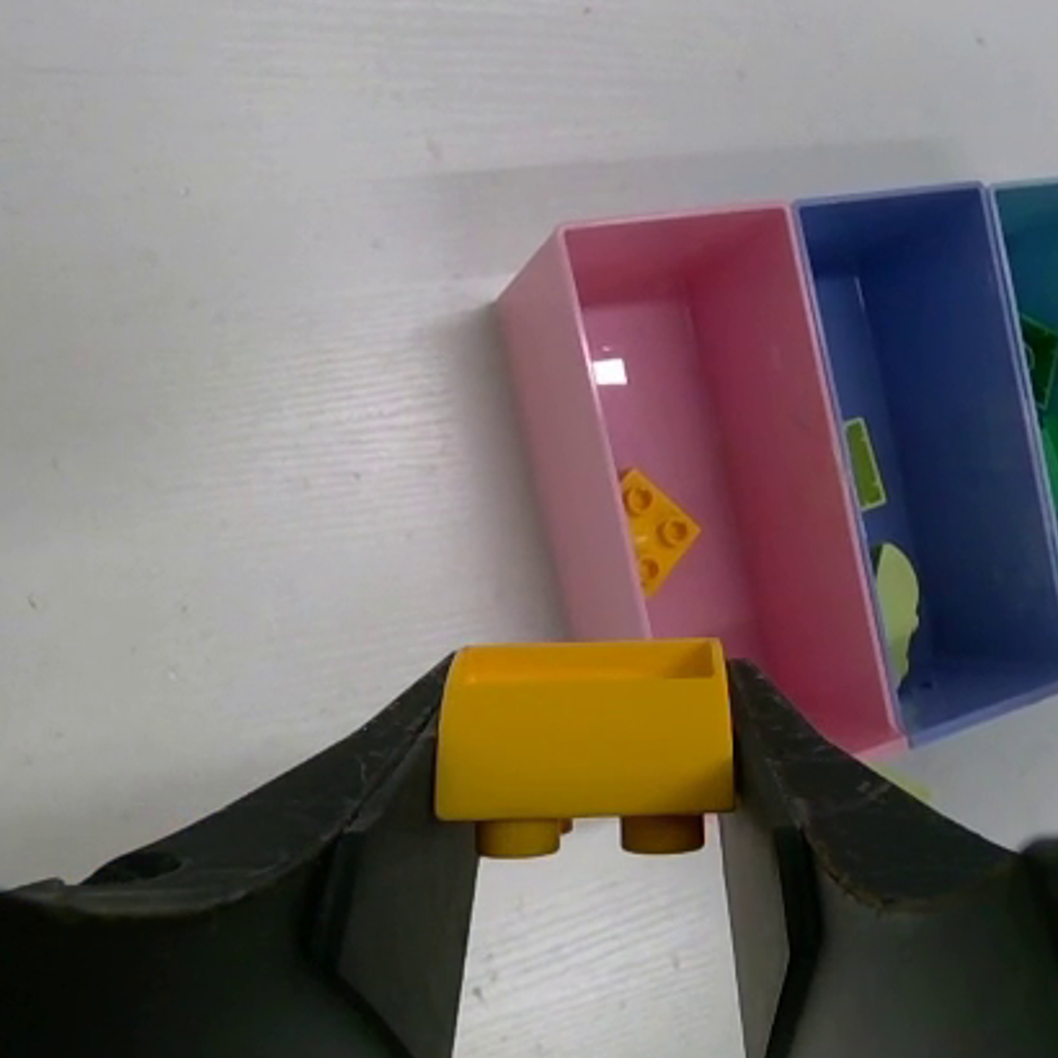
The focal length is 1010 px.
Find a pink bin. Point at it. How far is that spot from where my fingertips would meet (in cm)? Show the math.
Where the fingertips would meet: at (597, 679), depth ≈ 14.9 cm
Pink bin: at (661, 341), depth ≈ 35.4 cm
Forward = object depth − fingertip depth = 35.4 − 14.9 = 20.5 cm
Right of the fingertips ≈ 1.5 cm
Down from the fingertips ≈ -9.6 cm
Total distance = √(forward² + right² + down²) = √(20.5² + 1.5² + (-9.6)²) = 22.7 cm
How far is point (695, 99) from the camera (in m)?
0.365
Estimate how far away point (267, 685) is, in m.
0.305
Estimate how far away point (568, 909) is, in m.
0.339
